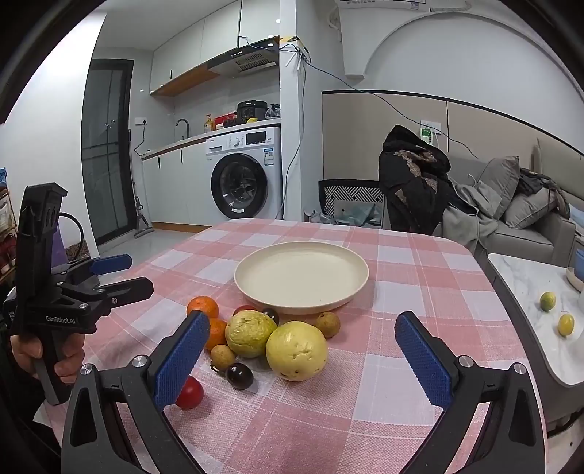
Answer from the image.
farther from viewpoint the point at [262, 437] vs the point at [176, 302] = point at [176, 302]
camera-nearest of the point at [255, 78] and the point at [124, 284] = point at [124, 284]
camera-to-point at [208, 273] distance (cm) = 37.0
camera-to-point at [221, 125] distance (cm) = 154.5
